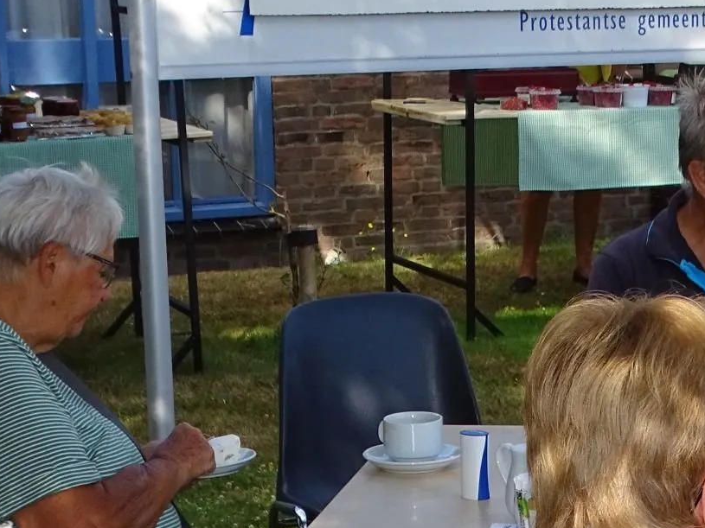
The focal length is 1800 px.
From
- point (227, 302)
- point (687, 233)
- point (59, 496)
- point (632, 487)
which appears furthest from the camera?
point (227, 302)

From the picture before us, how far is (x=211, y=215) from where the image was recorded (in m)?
9.24

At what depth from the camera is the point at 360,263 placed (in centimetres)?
958

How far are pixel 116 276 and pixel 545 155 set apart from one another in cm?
234

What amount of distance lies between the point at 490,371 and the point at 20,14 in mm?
3330

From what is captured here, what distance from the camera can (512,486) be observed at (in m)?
2.88

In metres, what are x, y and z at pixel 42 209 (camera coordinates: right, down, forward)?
(-0.51, -0.09, 3.06)

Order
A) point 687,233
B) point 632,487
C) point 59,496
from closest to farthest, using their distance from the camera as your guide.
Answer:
1. point 632,487
2. point 59,496
3. point 687,233

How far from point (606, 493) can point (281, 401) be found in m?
2.38

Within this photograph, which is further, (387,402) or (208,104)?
(208,104)

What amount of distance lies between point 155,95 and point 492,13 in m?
0.82

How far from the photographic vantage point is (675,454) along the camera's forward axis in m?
1.74

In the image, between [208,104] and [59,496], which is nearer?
[59,496]

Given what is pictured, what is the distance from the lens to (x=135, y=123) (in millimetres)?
4370

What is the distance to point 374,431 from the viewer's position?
4081 mm

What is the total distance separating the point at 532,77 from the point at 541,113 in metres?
1.86

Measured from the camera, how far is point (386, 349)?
4128 millimetres

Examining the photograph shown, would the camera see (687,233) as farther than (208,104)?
No

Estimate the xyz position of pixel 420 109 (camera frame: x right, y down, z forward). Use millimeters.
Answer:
(310, -697, 8153)

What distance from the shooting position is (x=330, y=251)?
9.58 meters

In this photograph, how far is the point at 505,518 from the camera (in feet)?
9.83

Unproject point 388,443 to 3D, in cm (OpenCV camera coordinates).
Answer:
(7, 34, 338)

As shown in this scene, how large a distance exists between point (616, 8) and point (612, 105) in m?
3.45
